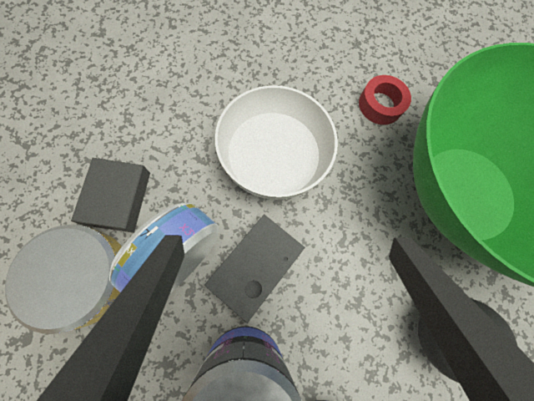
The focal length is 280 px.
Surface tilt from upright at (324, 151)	18 deg
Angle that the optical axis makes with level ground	74 deg
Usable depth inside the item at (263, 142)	0.032 meters
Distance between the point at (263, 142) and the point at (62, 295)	0.221 meters
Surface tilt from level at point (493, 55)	81 deg
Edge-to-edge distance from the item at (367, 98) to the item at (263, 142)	0.060 meters
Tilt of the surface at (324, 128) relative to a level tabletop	79 deg
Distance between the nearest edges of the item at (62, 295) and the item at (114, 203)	0.003 meters
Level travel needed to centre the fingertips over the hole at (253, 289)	0.026 meters
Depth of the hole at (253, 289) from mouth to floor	0.008 meters
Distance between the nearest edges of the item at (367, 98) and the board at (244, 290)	0.164 meters
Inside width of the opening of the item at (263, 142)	0.111 meters
